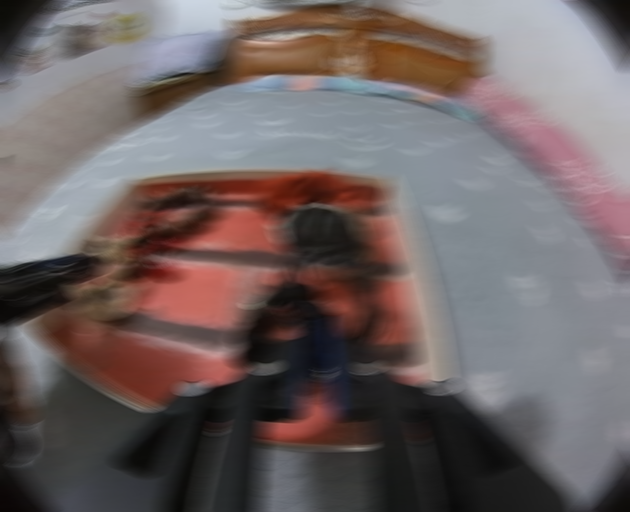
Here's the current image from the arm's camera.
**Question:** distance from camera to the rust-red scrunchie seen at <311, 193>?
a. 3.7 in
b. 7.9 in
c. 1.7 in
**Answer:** b

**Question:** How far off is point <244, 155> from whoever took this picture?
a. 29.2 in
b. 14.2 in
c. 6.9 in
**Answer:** b

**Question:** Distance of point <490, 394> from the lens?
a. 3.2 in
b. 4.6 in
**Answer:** b

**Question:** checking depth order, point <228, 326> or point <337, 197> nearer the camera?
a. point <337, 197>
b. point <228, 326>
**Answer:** b

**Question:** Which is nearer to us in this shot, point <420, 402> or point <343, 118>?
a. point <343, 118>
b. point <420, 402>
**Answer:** b

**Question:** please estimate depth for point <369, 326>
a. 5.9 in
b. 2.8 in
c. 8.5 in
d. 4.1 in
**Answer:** a

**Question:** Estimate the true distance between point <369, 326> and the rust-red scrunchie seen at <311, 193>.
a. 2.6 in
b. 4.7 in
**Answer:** b

